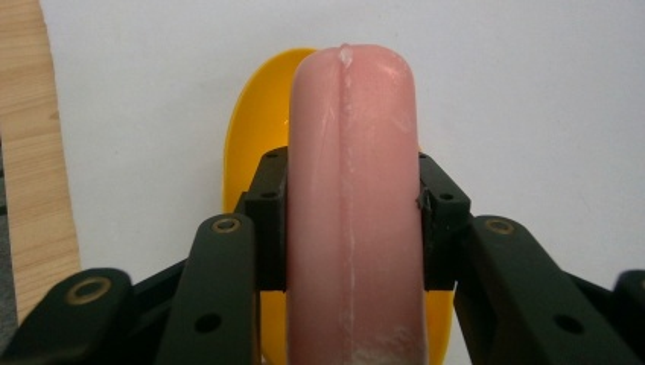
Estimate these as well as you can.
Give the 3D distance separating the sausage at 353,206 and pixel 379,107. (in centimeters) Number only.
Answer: 2.7
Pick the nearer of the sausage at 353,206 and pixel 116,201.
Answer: sausage at 353,206
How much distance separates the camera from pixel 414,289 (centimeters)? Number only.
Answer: 7.8
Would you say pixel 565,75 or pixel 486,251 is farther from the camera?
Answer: pixel 565,75
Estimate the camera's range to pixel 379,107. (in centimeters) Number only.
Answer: 8.5
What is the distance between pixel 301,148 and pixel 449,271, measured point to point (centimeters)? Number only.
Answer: 4.9
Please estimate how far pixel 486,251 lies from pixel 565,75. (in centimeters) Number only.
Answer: 19.2
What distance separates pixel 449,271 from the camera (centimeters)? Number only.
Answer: 8.3
